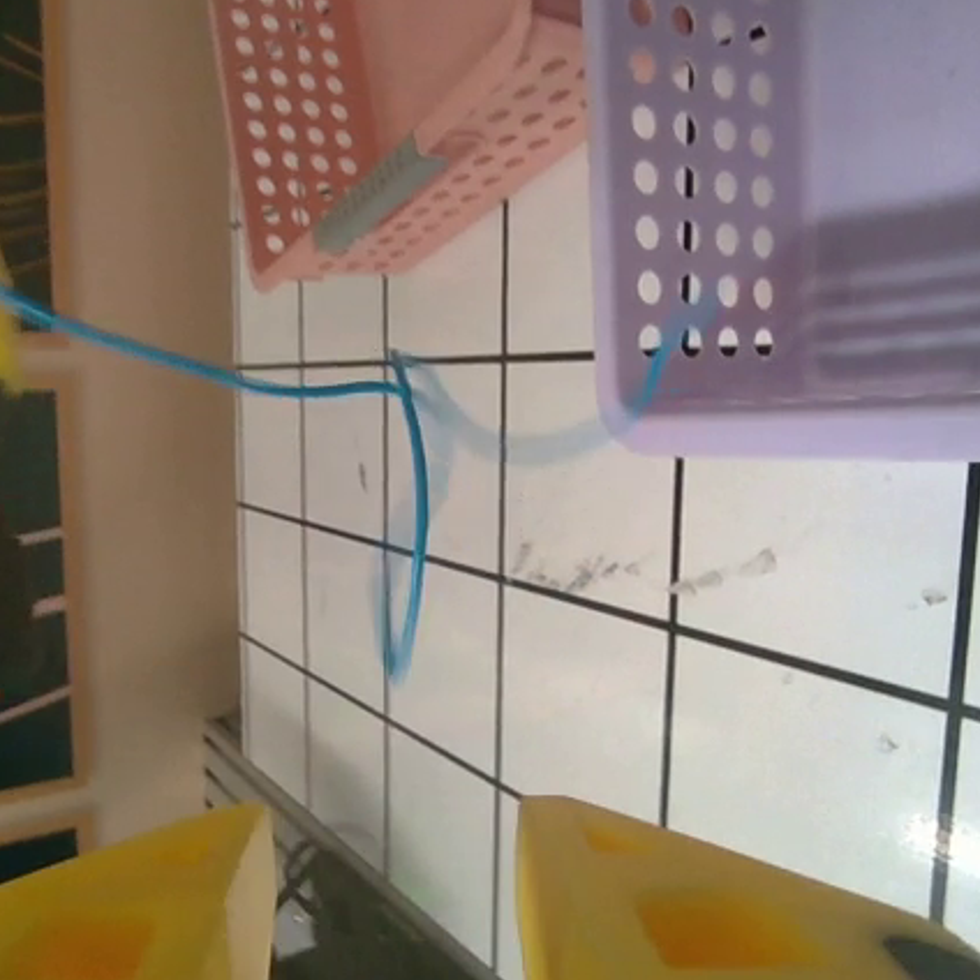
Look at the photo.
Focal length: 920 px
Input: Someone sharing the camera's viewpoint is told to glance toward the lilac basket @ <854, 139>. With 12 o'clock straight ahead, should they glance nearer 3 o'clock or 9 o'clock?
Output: 3 o'clock
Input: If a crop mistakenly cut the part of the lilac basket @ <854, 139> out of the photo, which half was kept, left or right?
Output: left
